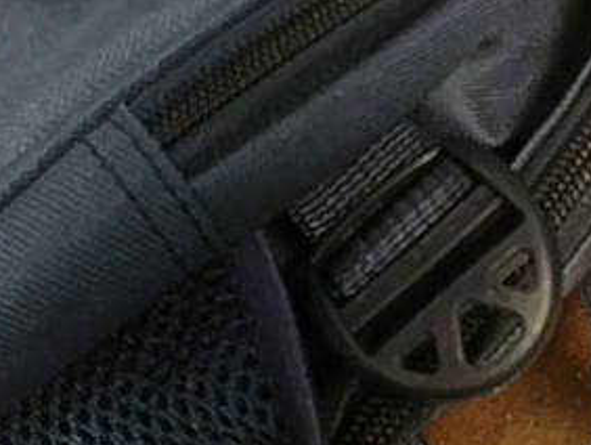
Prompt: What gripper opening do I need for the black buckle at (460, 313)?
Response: 3.2 cm.

